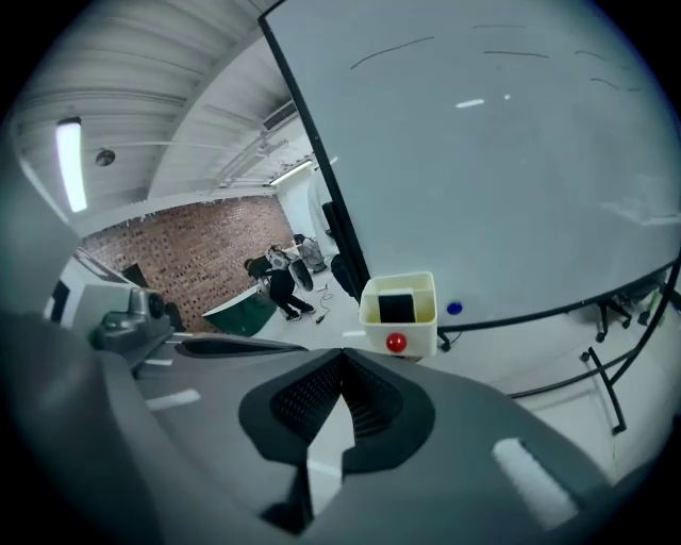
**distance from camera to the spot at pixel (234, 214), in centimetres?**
284.6 cm

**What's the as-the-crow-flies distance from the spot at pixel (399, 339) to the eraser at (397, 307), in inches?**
1.9 in

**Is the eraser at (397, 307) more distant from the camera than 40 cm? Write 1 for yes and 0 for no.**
0

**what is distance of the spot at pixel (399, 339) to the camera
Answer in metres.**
0.217 m

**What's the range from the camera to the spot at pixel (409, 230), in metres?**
0.255 m

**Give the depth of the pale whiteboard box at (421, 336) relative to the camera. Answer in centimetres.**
20.8 cm

